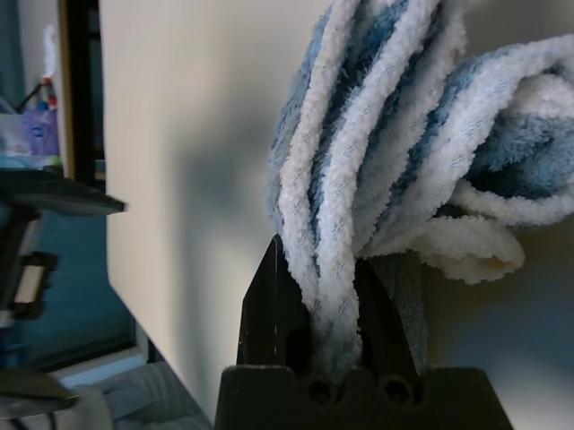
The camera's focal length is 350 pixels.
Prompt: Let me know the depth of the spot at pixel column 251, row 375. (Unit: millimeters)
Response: 62 millimeters

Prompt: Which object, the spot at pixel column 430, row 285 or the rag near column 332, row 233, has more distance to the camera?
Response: the spot at pixel column 430, row 285

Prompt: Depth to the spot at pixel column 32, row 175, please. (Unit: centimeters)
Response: 17.0 centimeters

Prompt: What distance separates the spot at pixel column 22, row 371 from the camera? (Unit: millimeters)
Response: 147 millimeters

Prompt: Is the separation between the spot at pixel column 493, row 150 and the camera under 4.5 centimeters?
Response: nope

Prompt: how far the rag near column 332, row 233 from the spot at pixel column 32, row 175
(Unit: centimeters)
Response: 16.2 centimeters

